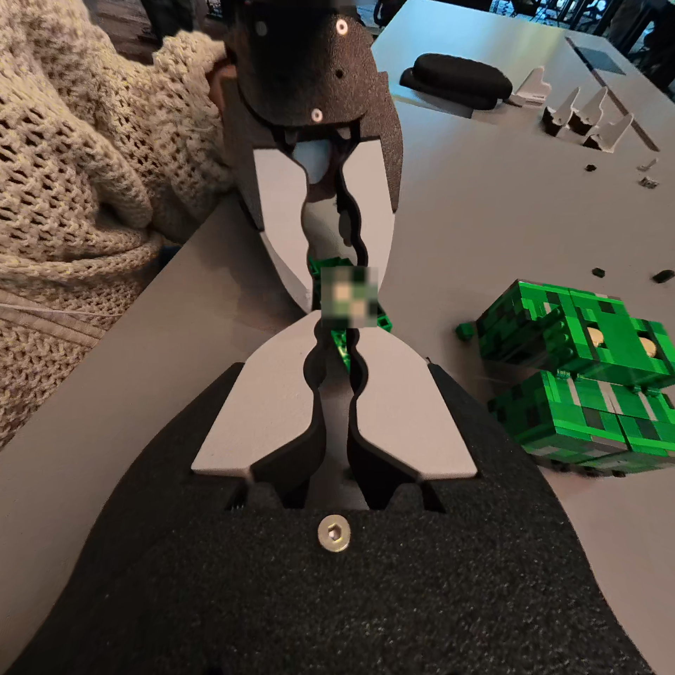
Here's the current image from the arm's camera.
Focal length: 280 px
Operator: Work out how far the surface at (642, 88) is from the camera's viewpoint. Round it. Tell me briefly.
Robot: I'd say 29 inches.
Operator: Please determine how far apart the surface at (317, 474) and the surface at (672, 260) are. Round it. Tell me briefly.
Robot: About 16 inches, straight-line.
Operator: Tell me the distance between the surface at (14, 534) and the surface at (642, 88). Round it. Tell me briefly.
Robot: ~53 inches
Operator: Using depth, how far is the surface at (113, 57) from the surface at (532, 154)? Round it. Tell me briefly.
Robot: 19 inches or so.
